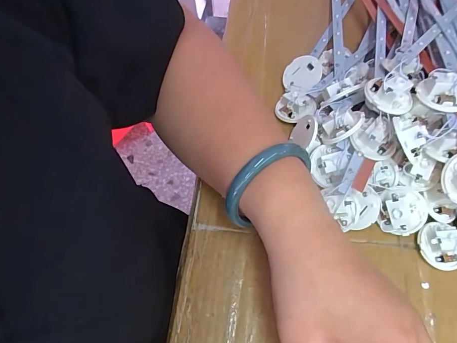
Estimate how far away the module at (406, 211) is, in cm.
26.2
